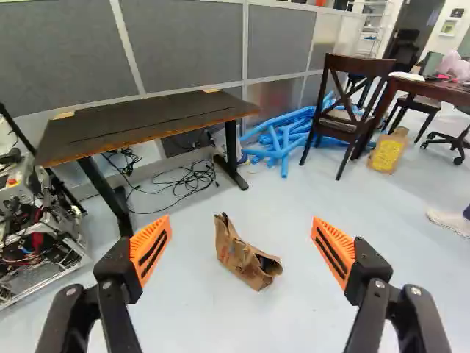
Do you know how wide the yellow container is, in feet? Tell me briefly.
That'd be about 0.8 feet.
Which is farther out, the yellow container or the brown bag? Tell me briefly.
the yellow container
